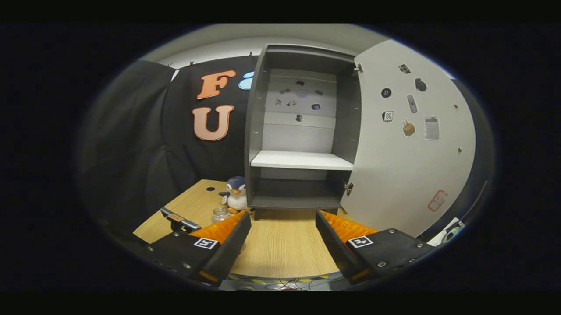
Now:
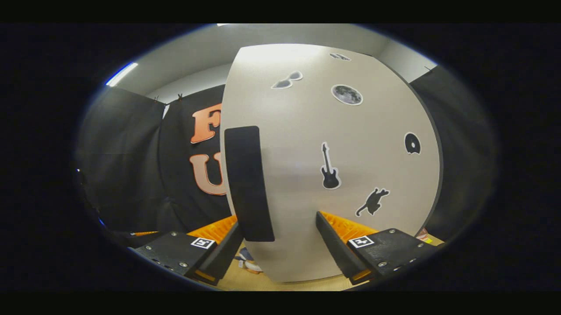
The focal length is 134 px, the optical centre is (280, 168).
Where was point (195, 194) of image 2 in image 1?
[189, 142]
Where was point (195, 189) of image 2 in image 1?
[191, 136]
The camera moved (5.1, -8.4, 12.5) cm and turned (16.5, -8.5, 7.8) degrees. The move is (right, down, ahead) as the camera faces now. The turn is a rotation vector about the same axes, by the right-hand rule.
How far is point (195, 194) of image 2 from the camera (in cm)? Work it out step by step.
Match in image 1: (189, 142)
Lens distortion: too large to triangulate
Estimated depth ≈ 74.0 cm
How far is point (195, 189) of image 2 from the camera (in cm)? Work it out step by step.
Match in image 1: (191, 136)
Lens distortion: too large to triangulate
Estimated depth ≈ 74.0 cm
